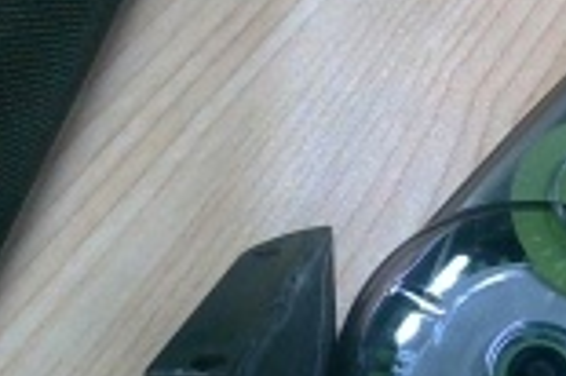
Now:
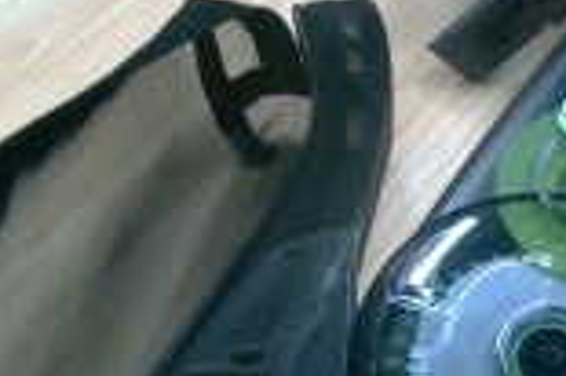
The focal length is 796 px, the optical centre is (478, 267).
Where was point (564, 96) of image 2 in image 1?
moved
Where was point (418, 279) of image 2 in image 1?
moved
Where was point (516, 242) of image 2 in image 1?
moved
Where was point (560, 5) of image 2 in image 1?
out of view
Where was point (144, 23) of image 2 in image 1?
out of view
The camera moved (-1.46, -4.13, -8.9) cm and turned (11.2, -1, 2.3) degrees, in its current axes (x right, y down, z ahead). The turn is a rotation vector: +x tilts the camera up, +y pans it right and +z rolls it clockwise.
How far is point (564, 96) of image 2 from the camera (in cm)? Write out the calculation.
In image 1: it moved, so can't triangulate
Depth: about 11.2 cm
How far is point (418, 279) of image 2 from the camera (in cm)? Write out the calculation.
In image 1: it moved, so can't triangulate
Depth: about 10.0 cm
